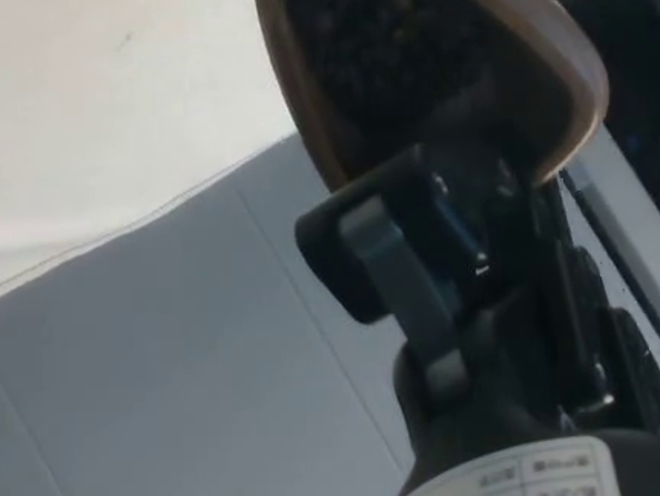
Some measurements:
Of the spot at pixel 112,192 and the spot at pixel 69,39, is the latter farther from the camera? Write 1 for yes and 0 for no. 0
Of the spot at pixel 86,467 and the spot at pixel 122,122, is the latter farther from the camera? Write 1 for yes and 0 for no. 0
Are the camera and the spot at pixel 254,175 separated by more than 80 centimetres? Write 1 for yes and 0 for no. 1
